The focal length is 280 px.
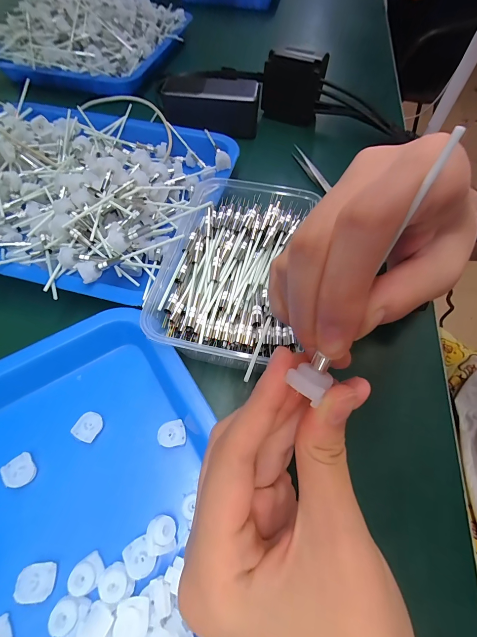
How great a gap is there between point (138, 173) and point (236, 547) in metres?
0.28

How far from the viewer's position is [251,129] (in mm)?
399

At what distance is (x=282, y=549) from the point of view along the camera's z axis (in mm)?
96

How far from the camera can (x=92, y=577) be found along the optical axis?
6.26 inches

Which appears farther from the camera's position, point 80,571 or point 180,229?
point 180,229

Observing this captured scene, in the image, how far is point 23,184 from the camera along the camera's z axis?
0.29 m

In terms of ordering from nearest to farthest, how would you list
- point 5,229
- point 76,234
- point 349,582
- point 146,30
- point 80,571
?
point 349,582, point 80,571, point 76,234, point 5,229, point 146,30

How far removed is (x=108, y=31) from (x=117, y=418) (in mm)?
590

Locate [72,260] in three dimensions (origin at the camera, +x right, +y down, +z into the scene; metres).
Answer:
(-0.138, -0.048, 0.235)

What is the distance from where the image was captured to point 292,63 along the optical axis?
375mm

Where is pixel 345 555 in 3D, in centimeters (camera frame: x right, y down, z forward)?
(3.4, 7.5, 9.0)

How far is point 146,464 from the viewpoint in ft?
0.66

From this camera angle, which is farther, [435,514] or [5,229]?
[5,229]

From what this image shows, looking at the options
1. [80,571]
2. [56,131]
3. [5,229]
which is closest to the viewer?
[80,571]

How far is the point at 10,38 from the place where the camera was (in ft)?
1.49

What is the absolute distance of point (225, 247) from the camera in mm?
234

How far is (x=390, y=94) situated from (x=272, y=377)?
74.5 cm

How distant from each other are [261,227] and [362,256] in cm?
17.7

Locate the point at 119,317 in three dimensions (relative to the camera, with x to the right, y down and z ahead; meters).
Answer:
(-0.094, -0.001, 0.224)

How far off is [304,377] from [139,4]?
2.437 ft

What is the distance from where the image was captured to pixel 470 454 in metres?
0.33

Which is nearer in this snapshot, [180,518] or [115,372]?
[180,518]

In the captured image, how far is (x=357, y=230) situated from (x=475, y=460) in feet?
1.29
